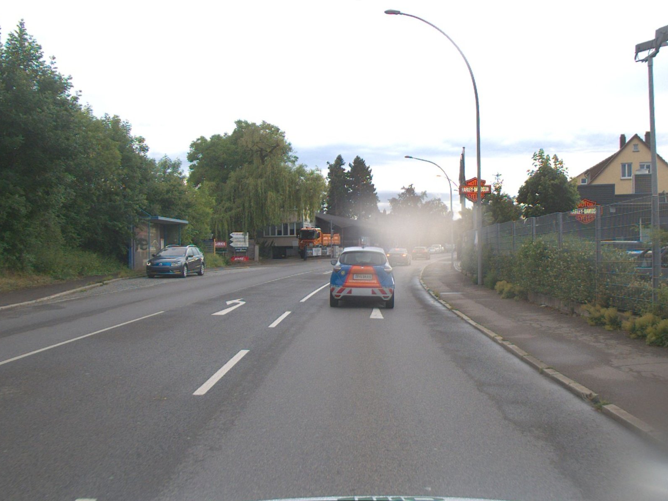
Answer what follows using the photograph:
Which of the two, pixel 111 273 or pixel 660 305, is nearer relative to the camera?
pixel 660 305

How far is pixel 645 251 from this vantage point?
10971mm

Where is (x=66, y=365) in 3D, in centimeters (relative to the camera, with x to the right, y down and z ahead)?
(-340, 139, 870)

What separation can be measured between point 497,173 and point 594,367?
2703 inches

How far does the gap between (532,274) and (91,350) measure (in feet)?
38.2

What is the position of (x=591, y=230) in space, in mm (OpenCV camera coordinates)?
(5260, -384, 13587)

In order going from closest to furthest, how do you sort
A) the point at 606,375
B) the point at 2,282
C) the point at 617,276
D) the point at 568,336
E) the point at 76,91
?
the point at 606,375 → the point at 568,336 → the point at 617,276 → the point at 2,282 → the point at 76,91

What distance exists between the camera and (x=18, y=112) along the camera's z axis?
23719mm

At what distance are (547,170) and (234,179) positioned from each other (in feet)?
153

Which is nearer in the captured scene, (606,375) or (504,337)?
(606,375)

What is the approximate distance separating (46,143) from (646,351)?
2346cm

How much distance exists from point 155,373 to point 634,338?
23.2 ft

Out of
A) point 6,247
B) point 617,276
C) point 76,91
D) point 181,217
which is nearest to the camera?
point 617,276

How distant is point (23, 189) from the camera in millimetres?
23797

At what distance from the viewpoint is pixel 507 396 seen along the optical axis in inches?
278

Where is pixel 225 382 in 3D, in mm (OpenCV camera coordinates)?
(-1219, 1406, 7610)

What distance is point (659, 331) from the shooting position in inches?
386

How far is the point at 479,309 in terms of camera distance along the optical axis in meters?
16.0

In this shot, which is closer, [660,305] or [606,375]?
[606,375]

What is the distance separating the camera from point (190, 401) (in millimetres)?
6663

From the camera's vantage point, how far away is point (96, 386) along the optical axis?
7396 millimetres

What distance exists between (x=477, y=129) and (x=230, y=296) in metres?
11.6

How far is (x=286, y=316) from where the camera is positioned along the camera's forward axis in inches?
581
